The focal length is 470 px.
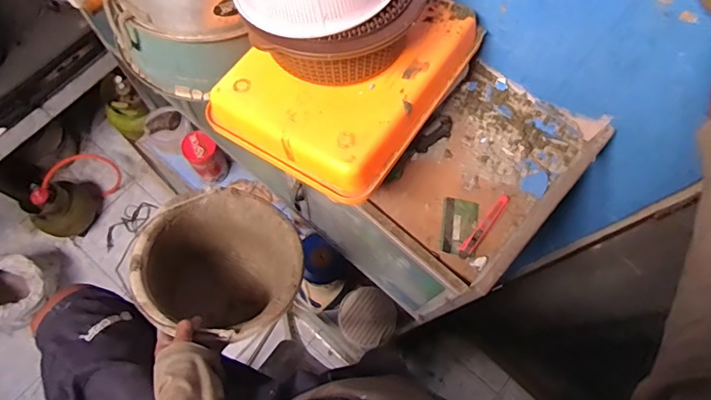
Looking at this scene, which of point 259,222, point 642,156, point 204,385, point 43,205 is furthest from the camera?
point 43,205

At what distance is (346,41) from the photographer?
20.95 inches

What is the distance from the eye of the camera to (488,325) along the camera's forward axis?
214.9 cm

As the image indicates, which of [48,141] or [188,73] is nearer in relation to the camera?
[188,73]

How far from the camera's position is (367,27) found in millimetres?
531

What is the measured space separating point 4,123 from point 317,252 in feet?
5.05

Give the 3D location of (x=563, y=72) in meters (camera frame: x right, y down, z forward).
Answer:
(0.300, -0.184, 0.679)

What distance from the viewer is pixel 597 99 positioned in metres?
0.67

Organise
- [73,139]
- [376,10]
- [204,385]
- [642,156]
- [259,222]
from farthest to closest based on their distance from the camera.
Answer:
[73,139]
[259,222]
[642,156]
[204,385]
[376,10]

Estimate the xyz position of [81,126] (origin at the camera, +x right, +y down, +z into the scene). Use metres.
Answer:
(-1.415, -0.378, 2.435)

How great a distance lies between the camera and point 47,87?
6.221 ft

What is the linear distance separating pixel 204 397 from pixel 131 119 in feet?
5.48

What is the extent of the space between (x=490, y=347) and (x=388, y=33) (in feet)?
6.22

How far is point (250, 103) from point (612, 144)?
0.54m

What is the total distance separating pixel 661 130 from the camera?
636mm

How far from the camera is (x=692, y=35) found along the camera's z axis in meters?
0.52

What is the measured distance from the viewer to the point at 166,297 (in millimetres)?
867

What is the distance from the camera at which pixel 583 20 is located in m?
0.59

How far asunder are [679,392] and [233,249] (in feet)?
2.21

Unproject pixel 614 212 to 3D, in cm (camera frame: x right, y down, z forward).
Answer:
(45.5, 2.3, 82.6)

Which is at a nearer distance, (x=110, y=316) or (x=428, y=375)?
(x=110, y=316)

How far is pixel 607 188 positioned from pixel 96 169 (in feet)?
8.25

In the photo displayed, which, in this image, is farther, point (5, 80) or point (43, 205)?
point (43, 205)
